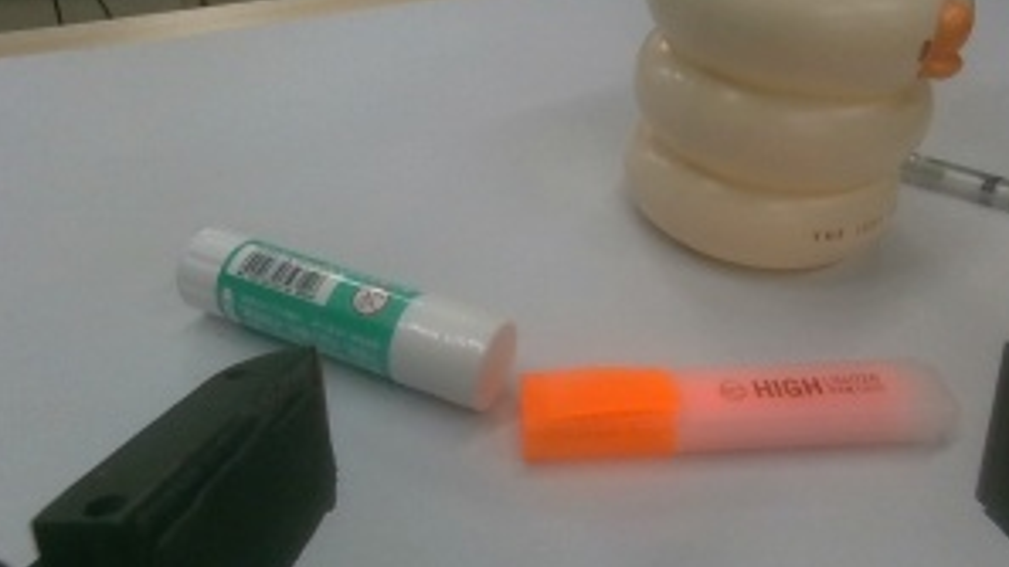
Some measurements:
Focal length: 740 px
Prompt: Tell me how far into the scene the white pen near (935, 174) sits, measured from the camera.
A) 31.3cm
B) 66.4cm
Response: A

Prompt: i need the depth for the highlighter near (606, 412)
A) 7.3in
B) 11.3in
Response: A

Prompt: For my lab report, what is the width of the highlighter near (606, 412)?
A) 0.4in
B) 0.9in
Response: B

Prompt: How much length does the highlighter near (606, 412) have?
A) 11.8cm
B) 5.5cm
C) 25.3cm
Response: A

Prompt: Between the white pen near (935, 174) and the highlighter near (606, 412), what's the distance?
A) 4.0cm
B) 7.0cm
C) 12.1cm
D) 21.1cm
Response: D

